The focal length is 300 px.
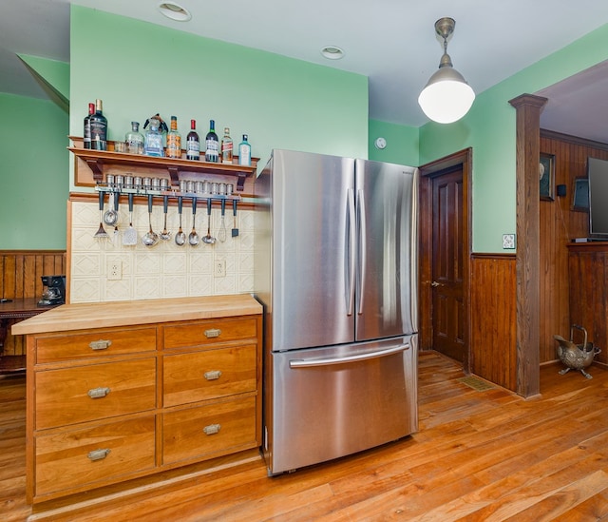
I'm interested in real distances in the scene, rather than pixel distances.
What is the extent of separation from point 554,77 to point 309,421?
305 centimetres

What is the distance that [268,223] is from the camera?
5.64ft

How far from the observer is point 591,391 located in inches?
105

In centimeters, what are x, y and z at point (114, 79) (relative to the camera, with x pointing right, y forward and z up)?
(-127, 199, 121)

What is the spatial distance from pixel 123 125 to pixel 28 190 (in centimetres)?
191

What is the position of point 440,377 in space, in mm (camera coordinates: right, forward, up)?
(1373, 2998, -1167)

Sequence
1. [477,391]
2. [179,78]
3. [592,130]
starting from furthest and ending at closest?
[592,130], [477,391], [179,78]

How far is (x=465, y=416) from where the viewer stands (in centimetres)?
227

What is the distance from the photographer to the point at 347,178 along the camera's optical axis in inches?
67.1

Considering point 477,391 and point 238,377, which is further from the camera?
point 477,391

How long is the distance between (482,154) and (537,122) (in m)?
0.46

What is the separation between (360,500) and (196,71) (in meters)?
2.89

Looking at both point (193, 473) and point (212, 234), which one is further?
point (212, 234)

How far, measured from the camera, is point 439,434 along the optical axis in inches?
81.4

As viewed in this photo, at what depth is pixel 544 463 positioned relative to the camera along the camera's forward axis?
1.76 meters

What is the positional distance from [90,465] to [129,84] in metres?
2.29

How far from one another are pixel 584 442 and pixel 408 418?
1.16 m

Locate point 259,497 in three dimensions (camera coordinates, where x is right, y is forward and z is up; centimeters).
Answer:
(-23, 153, -122)

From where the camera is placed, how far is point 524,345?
8.27ft

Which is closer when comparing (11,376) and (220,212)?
(220,212)

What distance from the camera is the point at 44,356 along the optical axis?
4.66ft

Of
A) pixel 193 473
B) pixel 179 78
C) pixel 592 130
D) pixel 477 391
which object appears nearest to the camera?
pixel 193 473

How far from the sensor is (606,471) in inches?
66.4
